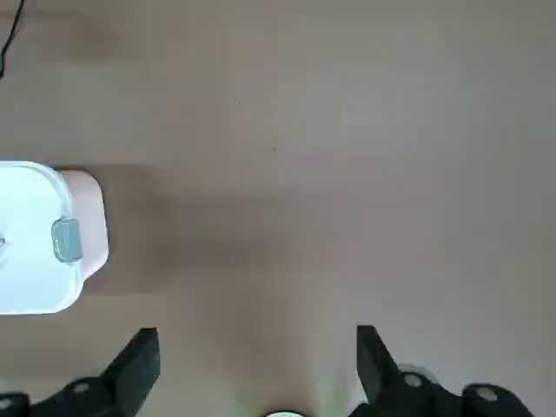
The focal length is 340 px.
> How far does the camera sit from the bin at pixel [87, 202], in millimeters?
568 millimeters
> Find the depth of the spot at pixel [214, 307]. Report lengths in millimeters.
675 millimeters
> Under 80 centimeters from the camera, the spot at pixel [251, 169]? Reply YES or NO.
YES
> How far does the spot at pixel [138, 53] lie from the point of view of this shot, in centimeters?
59.2 centimeters
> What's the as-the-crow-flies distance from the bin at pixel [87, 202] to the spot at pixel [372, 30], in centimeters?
56.6 centimeters
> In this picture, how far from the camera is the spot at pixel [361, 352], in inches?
5.0 inches
